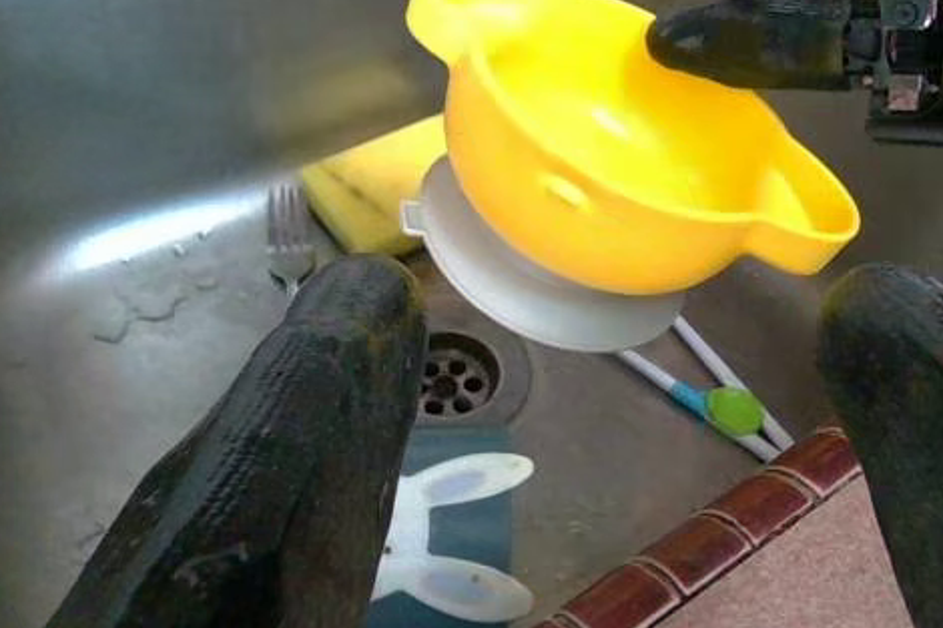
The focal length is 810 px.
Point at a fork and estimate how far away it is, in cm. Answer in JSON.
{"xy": [289, 249], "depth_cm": 42.3}
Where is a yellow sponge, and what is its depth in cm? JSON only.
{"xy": [356, 189], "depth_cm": 42.9}
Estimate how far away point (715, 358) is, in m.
0.401
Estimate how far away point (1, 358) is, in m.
0.334
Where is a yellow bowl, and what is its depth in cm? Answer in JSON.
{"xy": [647, 143], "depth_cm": 28.1}
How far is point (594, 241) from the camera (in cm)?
21.0
